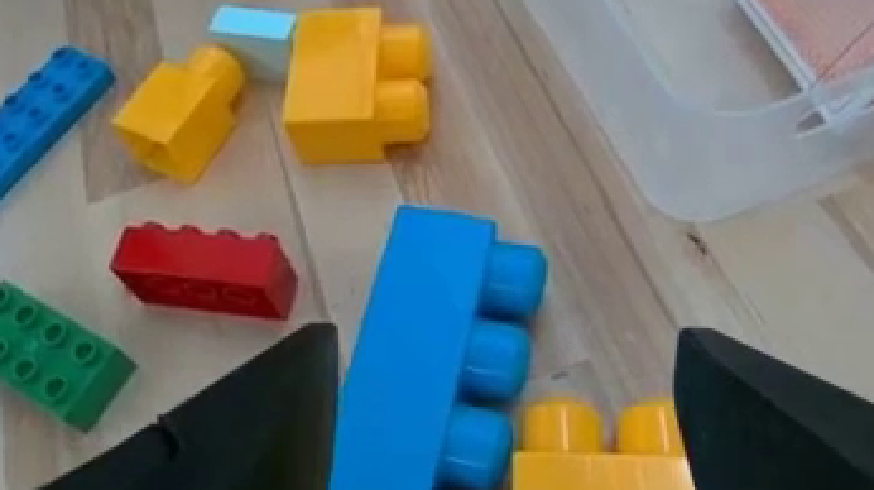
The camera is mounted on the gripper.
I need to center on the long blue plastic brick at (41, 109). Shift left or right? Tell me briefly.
Left, that's it.
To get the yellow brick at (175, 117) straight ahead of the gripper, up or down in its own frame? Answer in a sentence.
Go down.
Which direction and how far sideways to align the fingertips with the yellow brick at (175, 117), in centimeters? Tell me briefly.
For the yellow brick at (175, 117): 11.9 cm left.
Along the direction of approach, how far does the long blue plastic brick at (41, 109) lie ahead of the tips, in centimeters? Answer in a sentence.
That'd be 27.9 cm.
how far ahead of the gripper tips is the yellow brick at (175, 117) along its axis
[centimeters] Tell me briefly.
24.4 cm along the approach axis.
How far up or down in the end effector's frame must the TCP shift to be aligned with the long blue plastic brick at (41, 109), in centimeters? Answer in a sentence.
Move the gripper 3.1 cm down.
